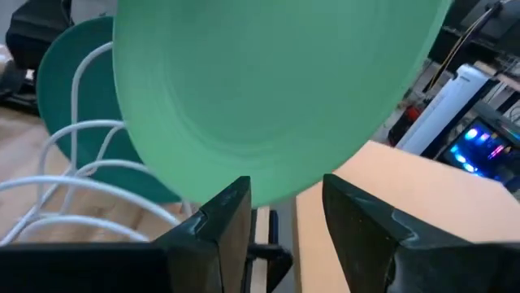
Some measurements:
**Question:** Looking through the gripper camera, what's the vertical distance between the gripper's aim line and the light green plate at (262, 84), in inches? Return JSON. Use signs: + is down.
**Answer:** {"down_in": -1.3}

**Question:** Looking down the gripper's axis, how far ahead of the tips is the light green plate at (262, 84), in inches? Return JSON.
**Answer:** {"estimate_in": 2.8}

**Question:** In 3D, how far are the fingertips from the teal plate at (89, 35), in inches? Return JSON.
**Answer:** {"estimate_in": 10.5}

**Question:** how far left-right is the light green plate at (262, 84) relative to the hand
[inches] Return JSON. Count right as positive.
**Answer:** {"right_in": -0.3}

